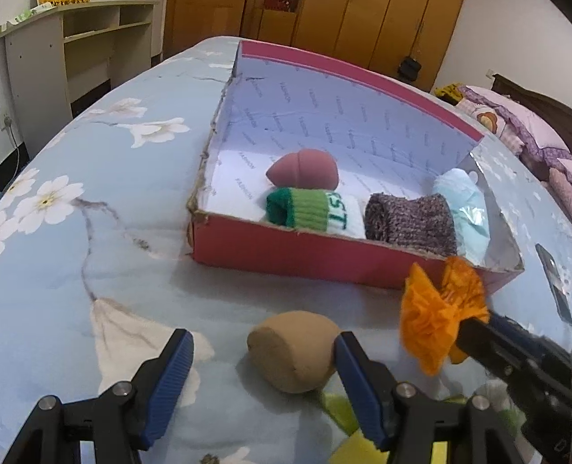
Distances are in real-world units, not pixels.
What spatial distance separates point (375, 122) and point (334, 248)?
0.181m

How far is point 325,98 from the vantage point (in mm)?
236

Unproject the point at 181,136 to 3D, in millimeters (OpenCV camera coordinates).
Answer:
(-92, -89, 225)

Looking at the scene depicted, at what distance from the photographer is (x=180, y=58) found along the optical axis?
0.560 m

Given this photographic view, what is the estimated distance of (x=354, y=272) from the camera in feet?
0.533

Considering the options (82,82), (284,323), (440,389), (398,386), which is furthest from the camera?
(82,82)

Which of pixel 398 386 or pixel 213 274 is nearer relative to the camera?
pixel 398 386

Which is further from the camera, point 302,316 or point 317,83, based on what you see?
point 317,83

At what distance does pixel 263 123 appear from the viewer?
0.258 metres

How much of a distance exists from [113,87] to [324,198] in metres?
2.318

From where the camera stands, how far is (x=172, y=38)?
2443mm

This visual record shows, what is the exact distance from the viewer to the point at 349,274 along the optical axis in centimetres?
16.5

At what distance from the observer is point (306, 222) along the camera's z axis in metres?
0.151

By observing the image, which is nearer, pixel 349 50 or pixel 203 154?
pixel 203 154

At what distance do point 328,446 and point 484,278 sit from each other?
0.167 m

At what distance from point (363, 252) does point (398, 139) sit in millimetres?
190

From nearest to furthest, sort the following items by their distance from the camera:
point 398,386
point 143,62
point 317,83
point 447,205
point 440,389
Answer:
point 398,386, point 440,389, point 447,205, point 317,83, point 143,62

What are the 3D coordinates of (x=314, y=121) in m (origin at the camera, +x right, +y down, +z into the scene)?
(0.030, -0.112, 0.258)

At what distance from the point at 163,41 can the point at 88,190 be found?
3.504 metres

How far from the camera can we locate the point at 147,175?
0.185m

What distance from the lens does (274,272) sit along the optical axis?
0.162 metres

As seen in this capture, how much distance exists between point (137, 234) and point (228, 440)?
129 millimetres

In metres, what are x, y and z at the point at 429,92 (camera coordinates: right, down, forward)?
(1.671, -1.650, 2.531)
